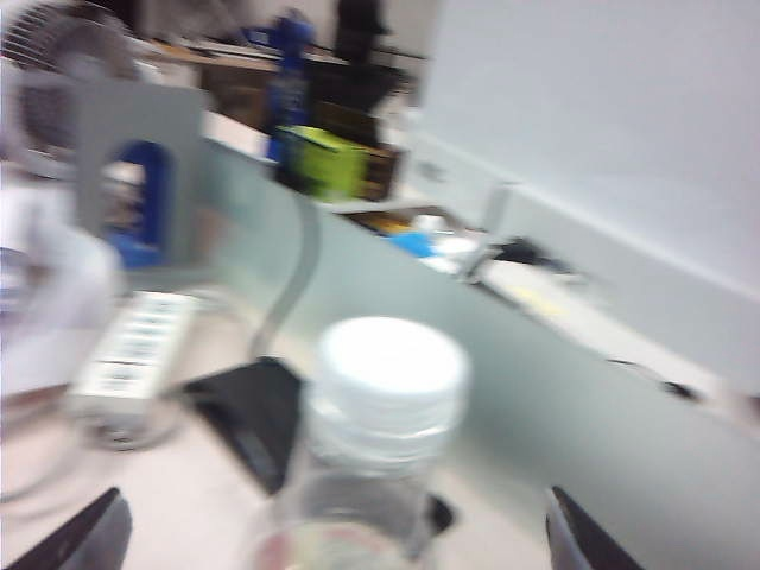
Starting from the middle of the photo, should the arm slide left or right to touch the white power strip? left
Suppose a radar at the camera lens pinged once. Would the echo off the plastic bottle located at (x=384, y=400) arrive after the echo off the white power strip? no
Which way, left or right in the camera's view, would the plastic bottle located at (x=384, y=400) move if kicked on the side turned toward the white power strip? right
